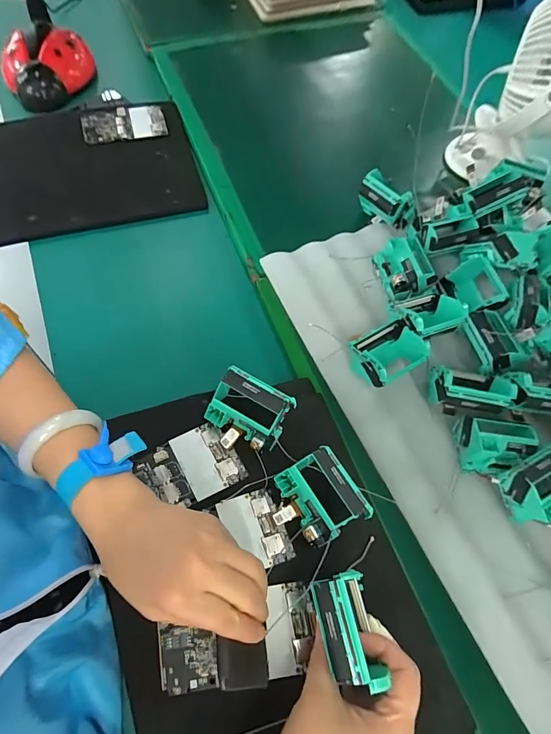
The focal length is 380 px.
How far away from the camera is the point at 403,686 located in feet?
0.69

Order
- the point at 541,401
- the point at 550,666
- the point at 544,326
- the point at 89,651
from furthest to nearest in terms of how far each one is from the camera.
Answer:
the point at 544,326, the point at 541,401, the point at 550,666, the point at 89,651

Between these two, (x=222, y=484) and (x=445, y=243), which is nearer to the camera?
(x=222, y=484)

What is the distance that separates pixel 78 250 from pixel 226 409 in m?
0.38

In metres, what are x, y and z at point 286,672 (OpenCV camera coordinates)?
(0.008, 0.241, 0.254)

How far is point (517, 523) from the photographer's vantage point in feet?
1.23

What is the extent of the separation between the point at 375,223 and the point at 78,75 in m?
0.51

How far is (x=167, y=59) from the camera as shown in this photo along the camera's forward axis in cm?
70.1

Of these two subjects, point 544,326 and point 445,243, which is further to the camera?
point 445,243

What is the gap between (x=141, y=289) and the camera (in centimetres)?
62.5

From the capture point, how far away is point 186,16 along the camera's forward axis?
0.99 meters

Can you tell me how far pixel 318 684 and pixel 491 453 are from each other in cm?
26.4

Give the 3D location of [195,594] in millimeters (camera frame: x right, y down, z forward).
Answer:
(-49, 138, 197)

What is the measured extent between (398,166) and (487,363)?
0.51 meters

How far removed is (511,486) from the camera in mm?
371

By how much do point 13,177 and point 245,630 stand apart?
657 mm

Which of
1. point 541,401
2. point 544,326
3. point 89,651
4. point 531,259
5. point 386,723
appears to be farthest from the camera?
point 531,259

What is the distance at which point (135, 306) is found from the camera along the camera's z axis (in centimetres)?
64.4

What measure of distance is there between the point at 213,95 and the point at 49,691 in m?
0.93

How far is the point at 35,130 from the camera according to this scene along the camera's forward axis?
572mm

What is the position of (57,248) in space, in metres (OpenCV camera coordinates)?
(-0.314, -0.156, 0.537)

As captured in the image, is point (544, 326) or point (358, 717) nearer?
point (358, 717)

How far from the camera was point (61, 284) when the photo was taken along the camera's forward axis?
57.9 centimetres
